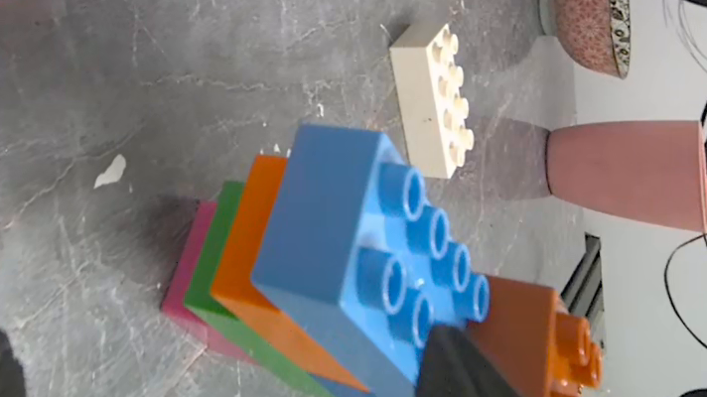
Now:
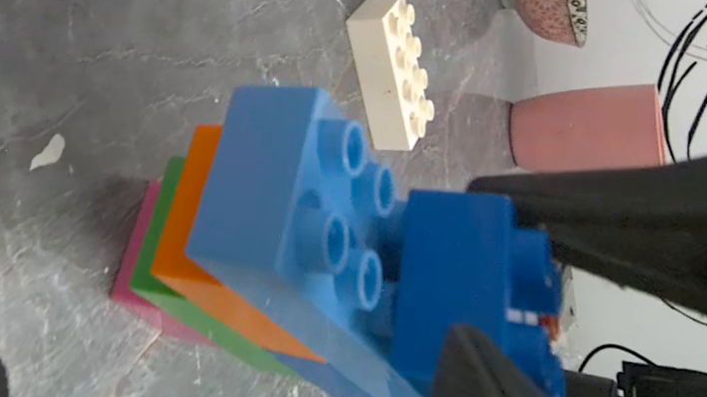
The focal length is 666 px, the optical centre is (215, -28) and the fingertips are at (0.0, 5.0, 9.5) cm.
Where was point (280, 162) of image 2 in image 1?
[344, 202]
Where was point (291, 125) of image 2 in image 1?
[355, 166]
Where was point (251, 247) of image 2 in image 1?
[316, 281]
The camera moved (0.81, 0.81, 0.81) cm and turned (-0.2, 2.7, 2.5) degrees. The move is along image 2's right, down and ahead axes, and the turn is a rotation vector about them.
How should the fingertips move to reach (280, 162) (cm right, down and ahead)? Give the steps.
Same point in image 1: (344, 202)
Lens distortion: small
With the camera's turn undone = (344, 202) rotated by (0.2, -2.7, -2.5) degrees = (321, 192)
Parallax in x = 321 - 280 = 41 px
Pixels from centre = 321 - 215 = 106 px
Depth = (focal length · move right - pixels from centre · move ahead) / parallax = (666 · 0.81 - 106 · 0.81) / 41 = (539.46 - 85.86) / 41 = 453.6 / 41 = 11.1 cm
Right of the camera ≈ 1.1 cm
Down from the camera ≈ 2.9 cm
From the fingertips = (right, down, depth) - fingertips = (1.1, 2.9, 11.1) - (0.0, 5.0, 9.5) = (1.1, -2.1, 1.6) cm
Would closing now pinch that exact spot? no
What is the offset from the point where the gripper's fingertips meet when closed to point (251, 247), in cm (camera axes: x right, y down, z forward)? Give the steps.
Same point in image 1: (316, 281)
Lens distortion: small
With the camera's turn undone = (316, 281) rotated by (0.2, -2.7, -2.5) degrees = (297, 272)
Parallax in x = 297 - 251 = 46 px
Pixels from centre = 297 - 215 = 82 px
Depth = (focal length · move right - pixels from centre · move ahead) / parallax = (666 · 0.81 - 82 · 0.81) / 46 = (539.46 - 66.42) / 46 = 473.04 / 46 = 10.3 cm
Right of the camera ≈ 0.6 cm
Down from the camera ≈ 4.0 cm
From the fingertips = (right, down, depth) - fingertips = (0.6, 4.0, 10.3) - (0.0, 5.0, 9.5) = (0.6, -1.0, 0.8) cm
Would closing now pinch that exact spot? maybe
